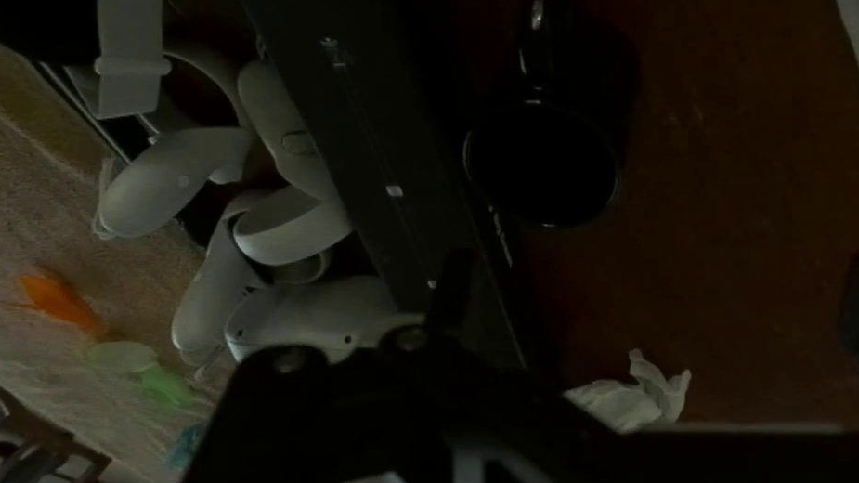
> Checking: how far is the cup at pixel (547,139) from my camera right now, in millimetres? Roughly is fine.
about 366 mm
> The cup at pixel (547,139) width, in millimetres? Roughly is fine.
about 69 mm
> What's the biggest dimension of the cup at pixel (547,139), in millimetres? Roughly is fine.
about 120 mm
